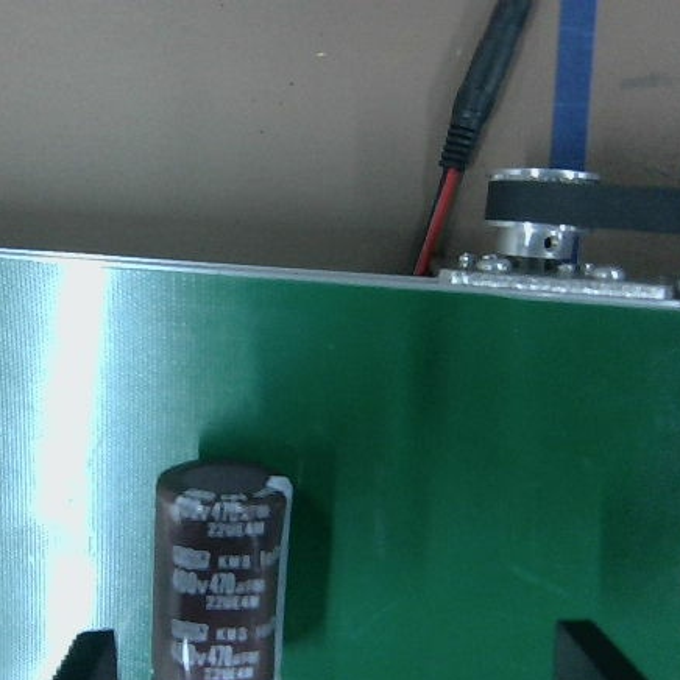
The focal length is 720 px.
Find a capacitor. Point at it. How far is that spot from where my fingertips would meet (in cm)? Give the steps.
Where the fingertips would meet: pixel (331, 640), depth ≈ 16.0 cm
Capacitor: pixel (222, 590), depth ≈ 15.3 cm
Ahead = object depth - fingertip depth = 15.3 - 16.0 = -0.7 cm
Right of the fingertips ≈ -2.4 cm
Down from the fingertips ≈ -1.3 cm
Straight-line distance = √(ahead² + right² + down²) = √((-0.7)² + (-2.4)² + (-1.3)²) = 2.8 cm
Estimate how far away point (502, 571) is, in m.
0.170
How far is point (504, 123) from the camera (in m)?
0.211
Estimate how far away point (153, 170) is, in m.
0.228
